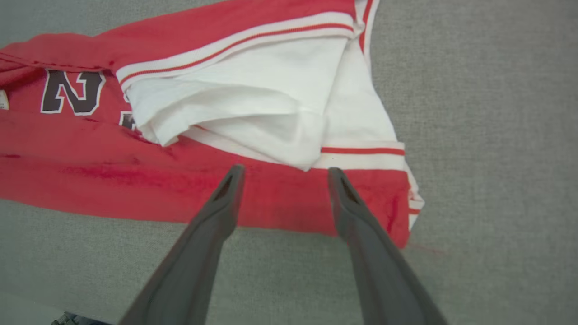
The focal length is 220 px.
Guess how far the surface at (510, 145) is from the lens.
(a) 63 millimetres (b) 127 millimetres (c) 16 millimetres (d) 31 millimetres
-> b
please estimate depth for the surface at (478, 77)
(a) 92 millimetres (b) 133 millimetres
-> b
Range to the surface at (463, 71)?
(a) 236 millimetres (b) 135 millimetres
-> b
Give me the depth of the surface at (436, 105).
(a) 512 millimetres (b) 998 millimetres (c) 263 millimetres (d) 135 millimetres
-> d
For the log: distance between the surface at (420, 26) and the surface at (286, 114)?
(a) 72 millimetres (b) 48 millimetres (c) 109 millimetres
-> c
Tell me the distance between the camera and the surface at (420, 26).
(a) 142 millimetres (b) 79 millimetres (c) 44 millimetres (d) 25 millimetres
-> a
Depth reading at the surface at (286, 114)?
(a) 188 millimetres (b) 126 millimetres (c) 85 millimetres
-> b
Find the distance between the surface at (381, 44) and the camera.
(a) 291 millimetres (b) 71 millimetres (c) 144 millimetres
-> c
